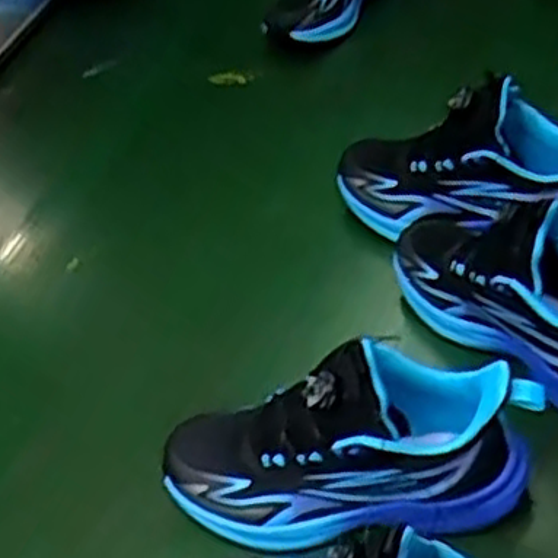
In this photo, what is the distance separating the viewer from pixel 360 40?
1.016m

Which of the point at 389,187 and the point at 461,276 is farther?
the point at 389,187

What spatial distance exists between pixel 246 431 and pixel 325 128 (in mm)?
505

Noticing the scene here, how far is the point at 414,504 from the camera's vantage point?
0.569 m

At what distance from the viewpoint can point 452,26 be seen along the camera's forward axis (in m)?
1.050

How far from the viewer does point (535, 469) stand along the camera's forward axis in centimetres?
61.1

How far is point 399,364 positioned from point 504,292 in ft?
0.299

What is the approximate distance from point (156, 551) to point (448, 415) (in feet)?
0.711

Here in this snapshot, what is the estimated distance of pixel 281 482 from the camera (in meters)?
0.585

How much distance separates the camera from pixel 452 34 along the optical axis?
1042mm

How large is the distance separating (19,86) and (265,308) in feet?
1.665

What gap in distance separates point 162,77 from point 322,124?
0.611ft

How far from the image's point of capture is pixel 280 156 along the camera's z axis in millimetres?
1012

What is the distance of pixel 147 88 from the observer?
105.1 centimetres

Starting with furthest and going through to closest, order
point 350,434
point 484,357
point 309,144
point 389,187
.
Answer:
point 309,144, point 389,187, point 484,357, point 350,434

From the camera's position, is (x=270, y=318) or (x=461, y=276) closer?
(x=461, y=276)

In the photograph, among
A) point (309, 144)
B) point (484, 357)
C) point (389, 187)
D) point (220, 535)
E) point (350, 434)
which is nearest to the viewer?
point (350, 434)

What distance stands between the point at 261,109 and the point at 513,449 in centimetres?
54.2

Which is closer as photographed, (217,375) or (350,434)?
(350,434)

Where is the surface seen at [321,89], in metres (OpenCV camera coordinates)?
(0.047, -0.207, 1.018)

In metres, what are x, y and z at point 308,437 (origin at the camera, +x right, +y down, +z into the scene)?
(0.018, 0.097, 0.561)

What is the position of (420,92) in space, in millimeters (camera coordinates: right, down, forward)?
(159, -210, 1035)

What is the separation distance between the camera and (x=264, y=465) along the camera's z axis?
1.918 ft
